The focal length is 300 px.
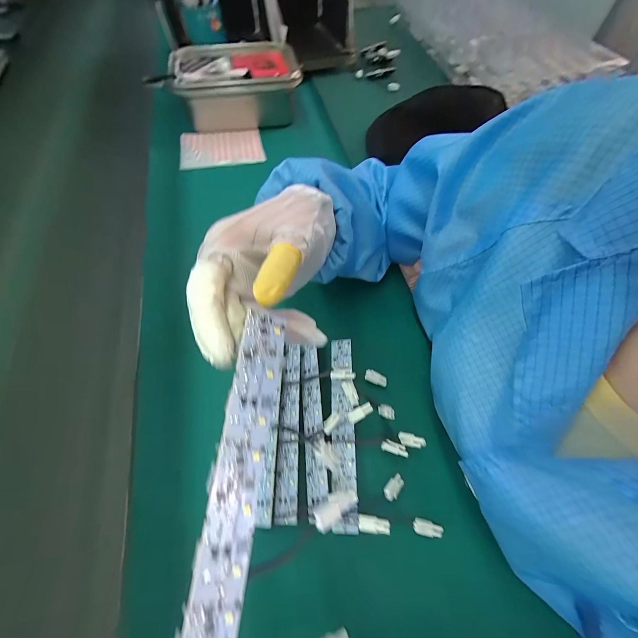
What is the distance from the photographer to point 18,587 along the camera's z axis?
35.6cm

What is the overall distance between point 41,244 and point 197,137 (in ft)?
1.647

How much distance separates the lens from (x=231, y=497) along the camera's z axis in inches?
5.45

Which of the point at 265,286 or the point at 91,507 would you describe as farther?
the point at 91,507

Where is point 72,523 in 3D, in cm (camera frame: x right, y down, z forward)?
(-34.0, 28.2, 41.4)

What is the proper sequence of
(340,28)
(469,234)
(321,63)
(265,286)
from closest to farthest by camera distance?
(265,286)
(469,234)
(321,63)
(340,28)

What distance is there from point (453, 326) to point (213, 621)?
23.9 cm

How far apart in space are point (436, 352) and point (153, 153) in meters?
0.654

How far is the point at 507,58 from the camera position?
0.715 metres

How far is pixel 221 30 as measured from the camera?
0.624 metres

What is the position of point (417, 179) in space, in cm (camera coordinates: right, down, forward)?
(10.0, -14.1, 30.5)

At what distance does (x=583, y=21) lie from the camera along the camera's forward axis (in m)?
1.172

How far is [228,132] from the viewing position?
596mm

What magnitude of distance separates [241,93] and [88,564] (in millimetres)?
754

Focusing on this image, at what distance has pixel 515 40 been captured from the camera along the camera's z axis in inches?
29.90

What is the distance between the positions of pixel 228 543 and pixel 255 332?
3.83 inches

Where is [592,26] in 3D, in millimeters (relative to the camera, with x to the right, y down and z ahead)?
(1086, -1164, 1192)

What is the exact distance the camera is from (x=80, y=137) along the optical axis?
86.0cm

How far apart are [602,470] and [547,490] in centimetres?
5.4

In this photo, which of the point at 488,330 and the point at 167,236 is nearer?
the point at 488,330

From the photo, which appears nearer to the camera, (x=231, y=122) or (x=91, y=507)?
(x=91, y=507)

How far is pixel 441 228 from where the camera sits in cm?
29.1

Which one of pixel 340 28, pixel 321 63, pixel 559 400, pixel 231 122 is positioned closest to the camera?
pixel 559 400
